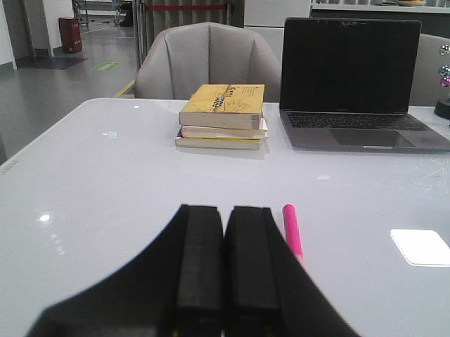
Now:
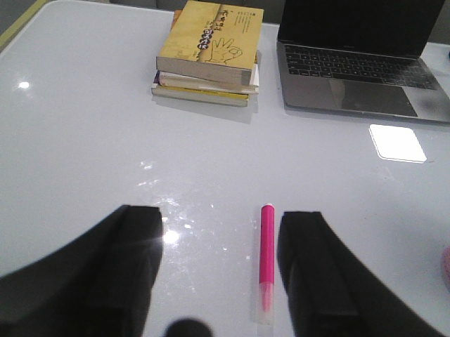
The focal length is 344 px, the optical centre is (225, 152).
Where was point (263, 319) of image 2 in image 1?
hidden
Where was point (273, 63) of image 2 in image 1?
[278, 124]
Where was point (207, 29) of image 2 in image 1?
[219, 96]
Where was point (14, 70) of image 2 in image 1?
[59, 138]
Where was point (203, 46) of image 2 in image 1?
[217, 105]
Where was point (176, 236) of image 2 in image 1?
hidden
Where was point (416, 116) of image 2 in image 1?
[413, 146]
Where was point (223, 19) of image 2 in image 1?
[232, 91]
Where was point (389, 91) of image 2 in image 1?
[384, 133]
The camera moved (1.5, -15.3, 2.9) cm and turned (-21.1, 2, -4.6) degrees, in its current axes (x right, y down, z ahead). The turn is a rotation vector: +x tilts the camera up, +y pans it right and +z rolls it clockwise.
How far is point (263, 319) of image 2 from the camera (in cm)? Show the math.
Same point in image 1: hidden, so can't triangulate
Estimated depth ≈ 32.9 cm
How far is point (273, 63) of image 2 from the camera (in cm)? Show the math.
Same point in image 1: (278, 124)
Lens distortion: small
Without the rotation = (278, 124) rotated by (21.1, -2, 4.6) degrees = (278, -9)
Disparity in y = -9 - 63 = -72 px
Pixels from centre = -9 - 152 = -161 px
Depth = (focal length · move down - pixels from centre · move ahead) / disparity = (344 · (-15.3) - (-161) · 2.9) / (-72) = (-5263.2 - (-466.9)) / (-72) = -4796.3 / (-72) = 66.6 cm
